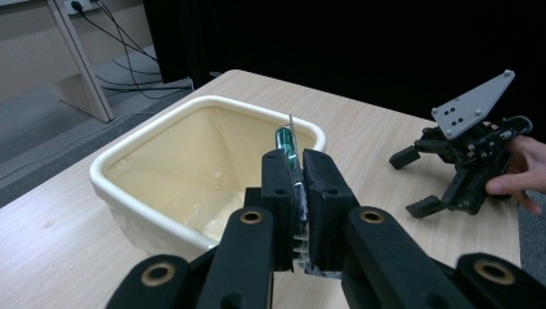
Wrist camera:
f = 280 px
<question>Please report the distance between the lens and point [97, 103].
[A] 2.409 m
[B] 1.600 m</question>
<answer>B</answer>
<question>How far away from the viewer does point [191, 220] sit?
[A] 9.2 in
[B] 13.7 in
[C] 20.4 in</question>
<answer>B</answer>
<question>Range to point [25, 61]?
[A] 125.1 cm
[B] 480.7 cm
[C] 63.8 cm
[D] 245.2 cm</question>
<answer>A</answer>
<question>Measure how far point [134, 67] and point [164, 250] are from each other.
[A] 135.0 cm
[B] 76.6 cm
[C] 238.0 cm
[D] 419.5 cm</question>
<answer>C</answer>
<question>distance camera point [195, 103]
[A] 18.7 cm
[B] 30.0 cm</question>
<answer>B</answer>
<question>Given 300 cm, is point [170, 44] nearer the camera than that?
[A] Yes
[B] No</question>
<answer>A</answer>
